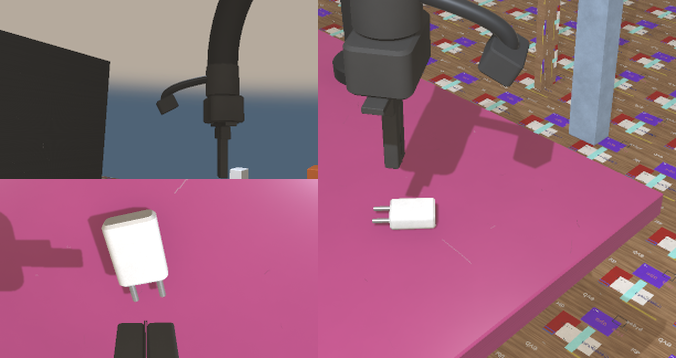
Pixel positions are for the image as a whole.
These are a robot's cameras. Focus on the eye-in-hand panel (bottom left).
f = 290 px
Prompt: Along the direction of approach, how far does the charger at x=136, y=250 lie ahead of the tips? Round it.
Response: In the pointing direction, the distance still to close between the jaws and the charger at x=136, y=250 is 0.05 m.

